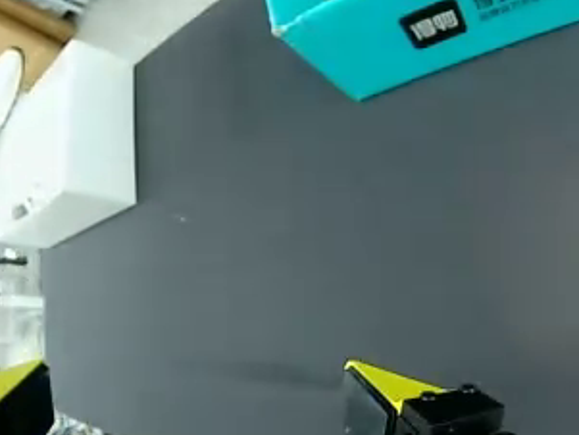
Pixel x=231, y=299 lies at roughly 50.5cm from the camera.
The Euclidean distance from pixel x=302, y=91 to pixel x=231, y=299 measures 27.5cm.
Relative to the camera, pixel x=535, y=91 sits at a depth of 33.5cm.
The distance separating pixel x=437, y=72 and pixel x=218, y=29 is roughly 37.2cm.
